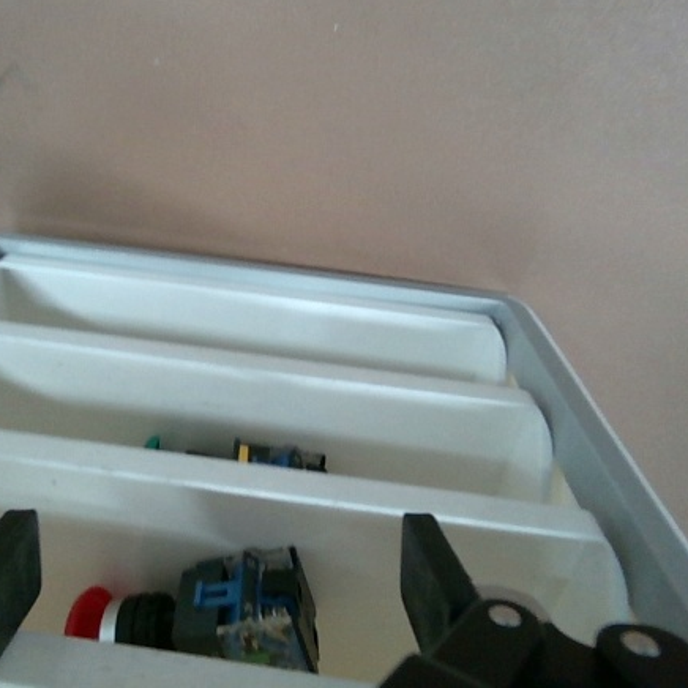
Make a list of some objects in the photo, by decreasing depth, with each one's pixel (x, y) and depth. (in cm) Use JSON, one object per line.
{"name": "small electronic component", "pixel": [291, 456], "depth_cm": 25.8}
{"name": "small electronic component", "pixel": [256, 606], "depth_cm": 18.6}

